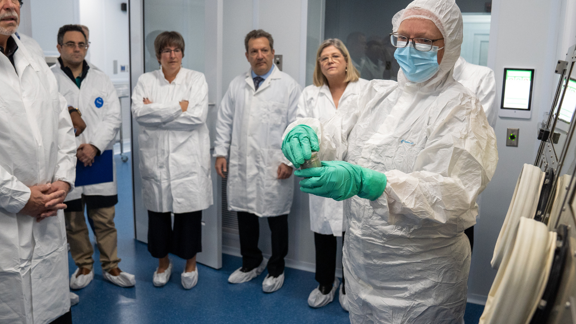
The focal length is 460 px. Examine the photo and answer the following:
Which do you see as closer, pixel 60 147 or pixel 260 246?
pixel 60 147

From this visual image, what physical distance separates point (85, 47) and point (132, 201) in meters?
1.60

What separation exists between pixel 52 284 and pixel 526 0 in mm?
2477

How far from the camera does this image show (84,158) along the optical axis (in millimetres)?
2496

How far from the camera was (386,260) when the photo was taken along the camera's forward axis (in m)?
1.27

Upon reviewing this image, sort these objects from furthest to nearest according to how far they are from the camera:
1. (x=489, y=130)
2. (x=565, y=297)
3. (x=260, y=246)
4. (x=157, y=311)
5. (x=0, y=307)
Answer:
(x=260, y=246), (x=157, y=311), (x=0, y=307), (x=489, y=130), (x=565, y=297)

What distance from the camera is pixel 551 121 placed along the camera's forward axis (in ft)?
4.41

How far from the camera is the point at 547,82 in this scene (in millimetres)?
2259

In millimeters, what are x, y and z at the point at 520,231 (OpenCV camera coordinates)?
(371, 111, 724)

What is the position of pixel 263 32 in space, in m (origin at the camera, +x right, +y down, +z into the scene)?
(-0.14, -0.75, 2.64)

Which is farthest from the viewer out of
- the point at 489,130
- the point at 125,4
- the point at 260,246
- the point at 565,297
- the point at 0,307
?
the point at 125,4

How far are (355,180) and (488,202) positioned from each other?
5.30 feet

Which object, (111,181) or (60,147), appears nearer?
(60,147)

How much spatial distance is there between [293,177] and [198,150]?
1.95ft

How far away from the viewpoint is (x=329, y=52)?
8.01ft

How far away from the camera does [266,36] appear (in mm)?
2639

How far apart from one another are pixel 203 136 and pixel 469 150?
1.85 metres

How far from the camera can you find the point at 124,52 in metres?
6.23

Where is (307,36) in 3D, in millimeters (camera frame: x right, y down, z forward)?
(117, -767, 2780)

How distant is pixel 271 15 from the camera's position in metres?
2.85

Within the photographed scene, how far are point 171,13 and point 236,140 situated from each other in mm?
990

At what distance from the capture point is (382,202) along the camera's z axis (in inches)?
43.5

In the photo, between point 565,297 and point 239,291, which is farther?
point 239,291
